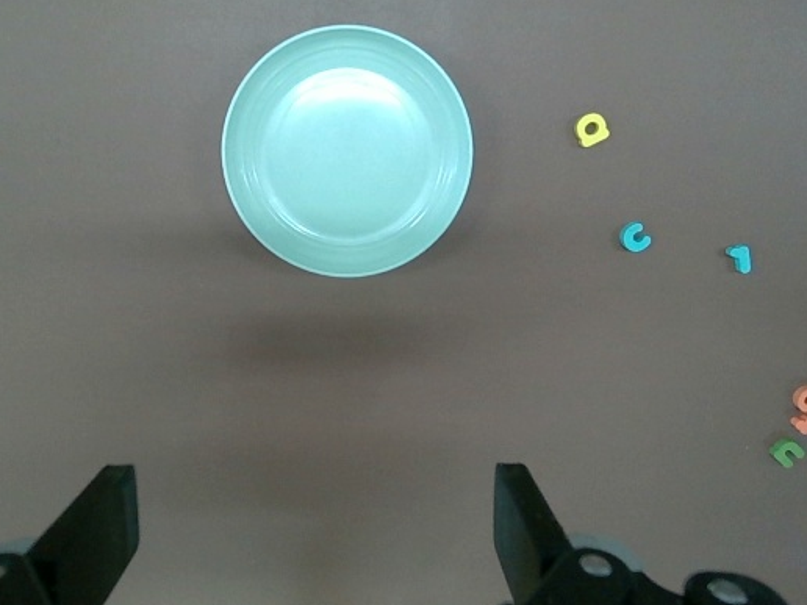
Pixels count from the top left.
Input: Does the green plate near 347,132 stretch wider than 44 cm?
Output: no
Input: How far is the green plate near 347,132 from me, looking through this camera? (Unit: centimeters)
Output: about 49.4 cm
